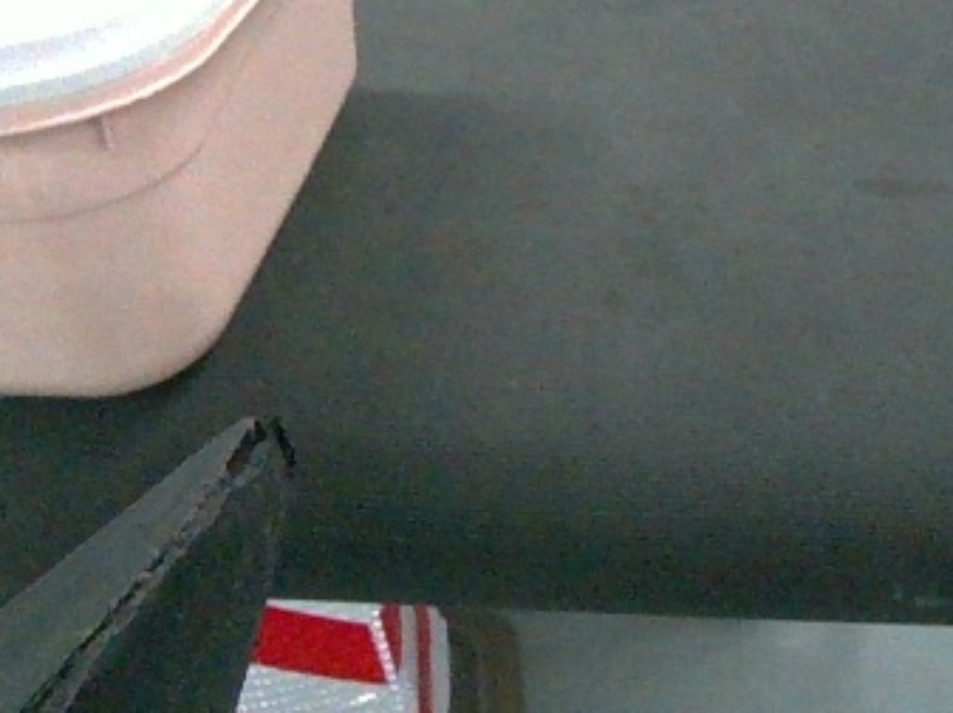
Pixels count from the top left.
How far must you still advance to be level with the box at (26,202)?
Around 23.5 cm.

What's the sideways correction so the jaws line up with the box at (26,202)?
Left: 20.5 cm.

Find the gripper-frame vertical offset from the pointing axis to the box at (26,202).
Down: 11.2 cm.

